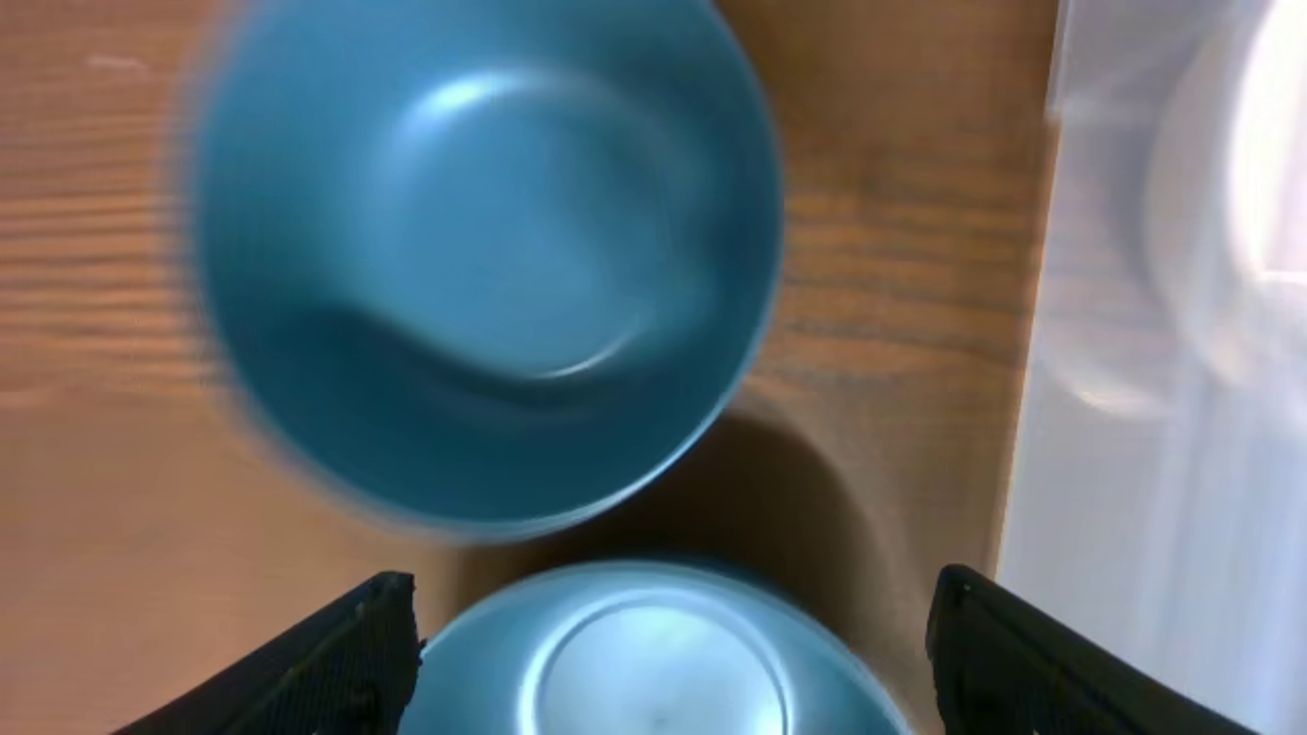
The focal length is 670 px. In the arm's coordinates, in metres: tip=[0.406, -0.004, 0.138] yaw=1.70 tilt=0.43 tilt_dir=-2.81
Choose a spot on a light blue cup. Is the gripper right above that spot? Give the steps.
Light blue cup: pixel (482, 172)
Where the gripper would land: (691, 446)
Gap right in the picture ~ -0.075 m
Gap up in the picture ~ 0.097 m
Picture right, in the arm's axes = (cos(yaw), sin(yaw)) = (cos(1.70), sin(1.70)) = (-0.129, 0.992)
Picture up, in the arm's axes = (-sin(yaw), cos(yaw)) = (-0.992, -0.129)
Move = gap right * picture right + gap up * picture up = -0.075 * (-0.129, 0.992) + 0.097 * (-0.992, -0.129) = (-0.087, -0.087) m
Target = tip + move = (0.406, -0.004) + (-0.087, -0.087) = (0.319, -0.091) m
Length of the move = sqrt((-0.087)**2 + (-0.087)**2) = 0.123 m
Lined up (within 0.02 m)? 0.123 >= 0.02, so no
